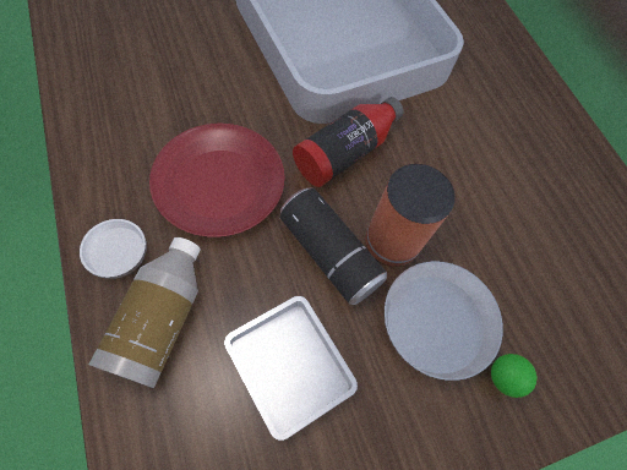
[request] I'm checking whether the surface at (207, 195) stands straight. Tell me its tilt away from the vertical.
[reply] about 90°
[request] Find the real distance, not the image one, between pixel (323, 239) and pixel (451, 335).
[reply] about 17 cm
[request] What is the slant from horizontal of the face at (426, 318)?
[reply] about 0°
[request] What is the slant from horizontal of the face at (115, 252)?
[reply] about 0°
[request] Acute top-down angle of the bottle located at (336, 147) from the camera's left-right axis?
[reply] about 41°
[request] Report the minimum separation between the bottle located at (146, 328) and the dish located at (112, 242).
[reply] about 2 cm
